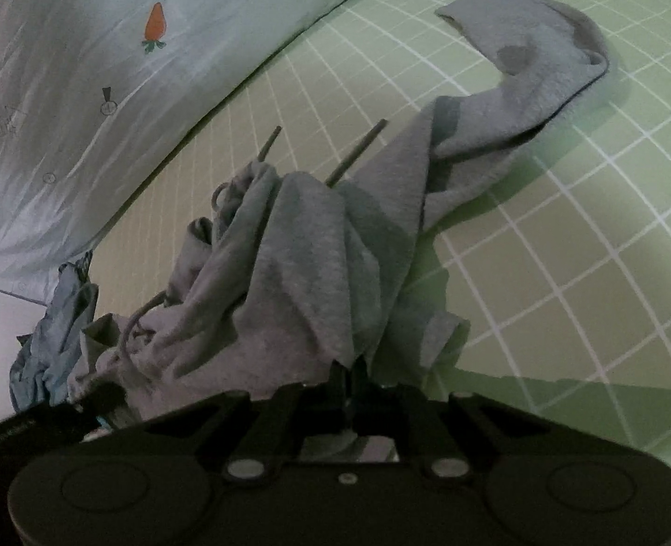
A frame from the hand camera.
**The surface at x=52, y=351 or the surface at x=470, y=415: which one is farther away from the camera?**
The surface at x=52, y=351 is more distant.

**Find the distance between the surface at x=636, y=377 and the camera.**
Roughly 113 mm from the viewpoint.

**Along the viewing direction, how far away is the surface at x=644, y=332?**
Close to 117 mm.

**What's the range from the camera to the surface at x=558, y=377?**
Roughly 138 mm.

**Depth estimate for the surface at x=170, y=46, please.**
Looks like 365 mm.

**The surface at x=636, y=377 is how far from the surface at x=558, y=377?**
I'd say 43 mm.

**The surface at x=229, y=155: more than 700 mm from the lens or not? Yes or no?**
No

